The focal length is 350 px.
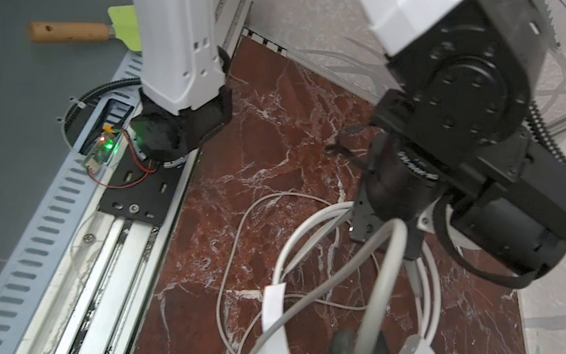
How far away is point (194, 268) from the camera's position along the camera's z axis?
47.8cm

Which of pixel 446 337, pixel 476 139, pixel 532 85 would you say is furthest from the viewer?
pixel 446 337

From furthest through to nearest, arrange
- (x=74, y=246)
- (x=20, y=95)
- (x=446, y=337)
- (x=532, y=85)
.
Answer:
(x=446, y=337), (x=20, y=95), (x=74, y=246), (x=532, y=85)

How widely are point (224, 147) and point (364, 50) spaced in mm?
356

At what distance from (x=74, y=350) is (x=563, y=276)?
32.70 inches

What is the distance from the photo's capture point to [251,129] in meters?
0.575

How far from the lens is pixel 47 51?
49.3cm

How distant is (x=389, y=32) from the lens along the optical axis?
6.28 inches

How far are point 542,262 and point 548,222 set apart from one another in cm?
2.6

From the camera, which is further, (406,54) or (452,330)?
(452,330)

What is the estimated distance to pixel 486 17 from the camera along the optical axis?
5.04 inches

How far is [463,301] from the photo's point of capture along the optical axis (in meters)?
0.635

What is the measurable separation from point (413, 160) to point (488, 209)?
0.053 meters

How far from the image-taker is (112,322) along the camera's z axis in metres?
0.432

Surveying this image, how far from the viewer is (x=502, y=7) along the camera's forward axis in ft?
0.445

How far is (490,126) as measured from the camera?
14.7 cm

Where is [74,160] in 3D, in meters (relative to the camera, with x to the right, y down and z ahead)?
(-0.235, -0.022, 0.466)

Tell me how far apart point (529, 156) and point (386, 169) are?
9.2 cm

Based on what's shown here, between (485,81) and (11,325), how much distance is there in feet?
1.509

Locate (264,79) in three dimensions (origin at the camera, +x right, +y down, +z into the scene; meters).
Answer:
(-0.027, -0.160, 0.618)

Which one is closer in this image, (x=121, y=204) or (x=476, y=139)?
(x=476, y=139)

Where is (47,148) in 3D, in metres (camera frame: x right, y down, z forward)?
(-0.260, -0.034, 0.460)

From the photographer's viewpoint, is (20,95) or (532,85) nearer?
(532,85)
